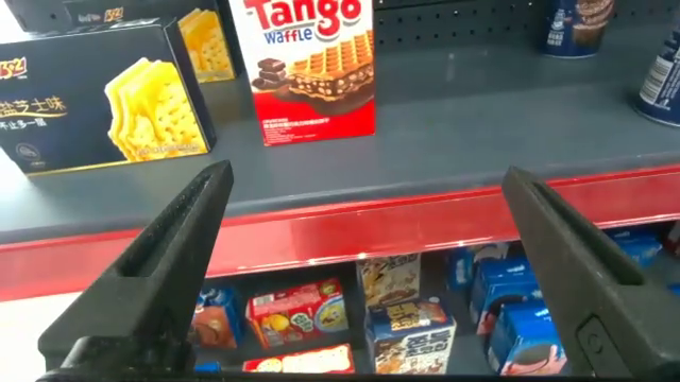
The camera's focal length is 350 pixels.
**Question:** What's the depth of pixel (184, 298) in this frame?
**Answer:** About 8.7 cm.

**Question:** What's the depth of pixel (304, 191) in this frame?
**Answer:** About 24.8 cm.

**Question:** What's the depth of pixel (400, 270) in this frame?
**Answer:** About 59.5 cm.

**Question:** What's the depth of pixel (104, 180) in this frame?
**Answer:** About 28.7 cm.

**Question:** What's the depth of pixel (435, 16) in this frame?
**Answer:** About 45.2 cm.

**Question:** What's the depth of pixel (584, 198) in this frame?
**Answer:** About 24.9 cm.

